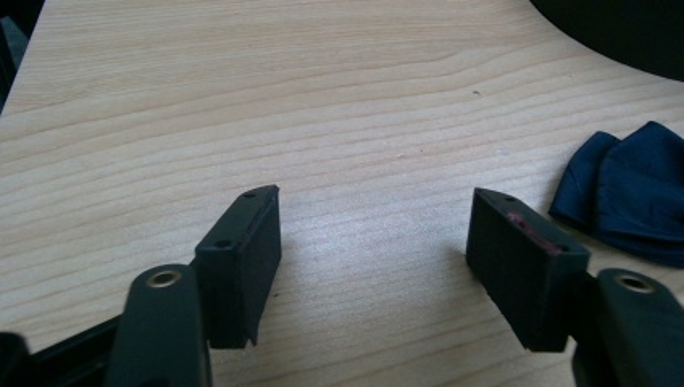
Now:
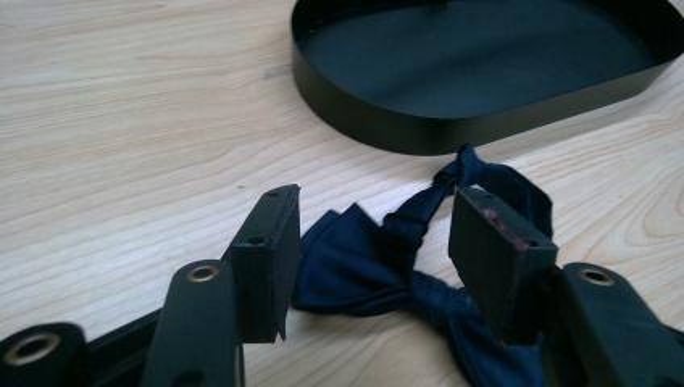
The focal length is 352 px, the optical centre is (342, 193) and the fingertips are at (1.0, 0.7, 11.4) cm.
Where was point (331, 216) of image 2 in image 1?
[607, 139]
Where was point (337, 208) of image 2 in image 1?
[610, 132]
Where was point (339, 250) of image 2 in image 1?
[645, 174]
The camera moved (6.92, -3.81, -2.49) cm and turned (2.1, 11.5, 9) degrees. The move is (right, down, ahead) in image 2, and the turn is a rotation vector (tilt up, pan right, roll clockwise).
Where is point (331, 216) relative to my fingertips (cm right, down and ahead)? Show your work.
Match in image 1: (607, 139)
Lens distortion: small
With the camera's turn undone = (607, 139) rotated by (-2.1, -11.5, -9) degrees = (500, 127)
Parallax in x = 500 - 331 = 169 px
Pixels from centre = 500 - 342 = 158 px
Depth = (focal length * move right - pixels from centre * move ahead) / parallax = (352 * 6.92 - 158 * (-2.49)) / 169 = (2435.84 - (-393.42)) / 169 = 2829.26 / 169 = 16.7 cm
Right of the camera = (x - centre x) * depth / focal length = (331 - 342) * 16.7 / 352 = -0.5 cm
Down from the camera = (y - centre y) * depth / focal length = (216 - 193) * 16.7 / 352 = 1.1 cm
Offset = (right, down, depth) - fingertips = (-0.5, 1.1, 16.7) - (1.0, 0.7, 11.4) = (-1.5, 0.4, 5.3) cm
Between the fingers? no
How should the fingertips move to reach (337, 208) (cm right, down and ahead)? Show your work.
Match in image 1: (610, 132)
Lens distortion: small
With the camera's turn undone = (610, 132) rotated by (-2.1, -11.5, -9) degrees = (501, 120)
Parallax in x = 501 - 337 = 164 px
Pixels from centre = 501 - 342 = 159 px
Depth = (focal length * move right - pixels from centre * move ahead) / parallax = (352 * 6.92 - 159 * (-2.49)) / 164 = (2435.84 - (-395.91)) / 164 = 2831.75 / 164 = 17.3 cm
Right of the camera = (x - centre x) * depth / focal length = (337 - 342) * 17.3 / 352 = -0.2 cm
Down from the camera = (y - centre y) * depth / focal length = (208 - 193) * 17.3 / 352 = 0.7 cm
Offset = (right, down, depth) - fingertips = (-0.2, 0.7, 17.3) - (1.0, 0.7, 11.4) = (-1.2, 0.0, 5.9) cm
Between the fingers? no
